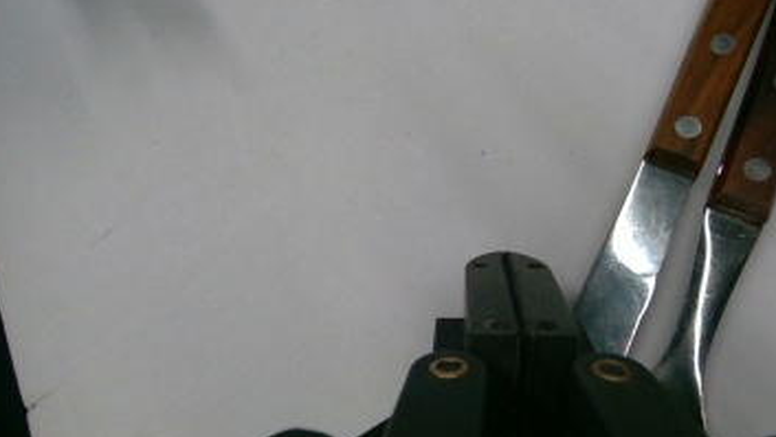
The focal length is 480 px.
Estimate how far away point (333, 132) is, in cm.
13.6
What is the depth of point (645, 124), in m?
0.126
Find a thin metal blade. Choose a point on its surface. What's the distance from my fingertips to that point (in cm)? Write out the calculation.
Where the fingertips would meet: pixel (492, 282), depth: about 11.2 cm
Thin metal blade: pixel (618, 288), depth: about 10.6 cm
Forward = object depth - fingertip depth = 10.6 - 11.2 = -0.6 cm
Right of the fingertips: about 2.8 cm
Down from the fingertips: about 0.1 cm
Total distance = sqrt(forward^2 + right^2 + down^2) = sqrt((-0.6)^2 + 2.8^2 + 0.1^2) = 2.9 cm
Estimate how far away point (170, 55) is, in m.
0.155
